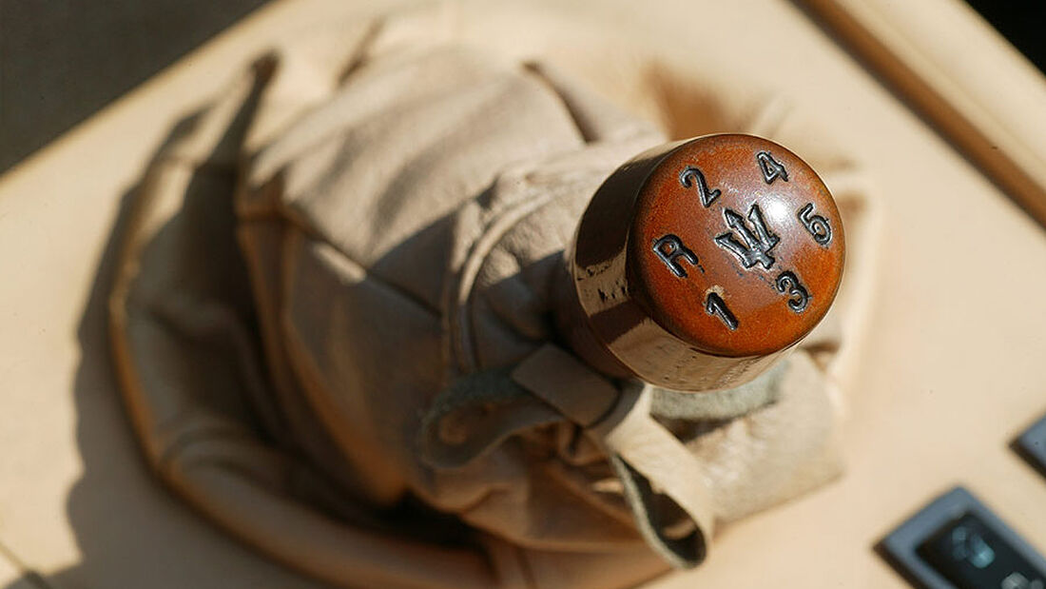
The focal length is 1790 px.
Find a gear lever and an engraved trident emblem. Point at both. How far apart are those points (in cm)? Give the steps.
Gear lever: at (702, 264), depth ~ 34.7 cm
Engraved trident emblem: at (750, 237), depth ~ 34.9 cm
Difference in the image plane ~ 1.1 cm
Depth difference = 34.9 - 34.7 = 0.2 cm
Straight-line distance = sqrt(difference in the image plane**2 + depth difference**2) = sqrt(1.1**2 + 0.2**2) = 1.1 cm
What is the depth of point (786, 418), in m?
0.454
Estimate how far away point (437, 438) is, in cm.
44.5
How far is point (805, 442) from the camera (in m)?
0.462
